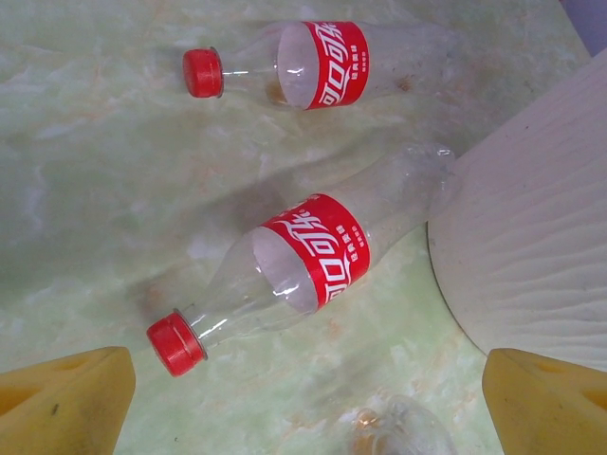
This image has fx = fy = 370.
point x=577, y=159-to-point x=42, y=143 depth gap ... 30 mm
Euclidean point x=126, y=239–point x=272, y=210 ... 99 mm
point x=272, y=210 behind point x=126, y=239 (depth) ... 43 mm
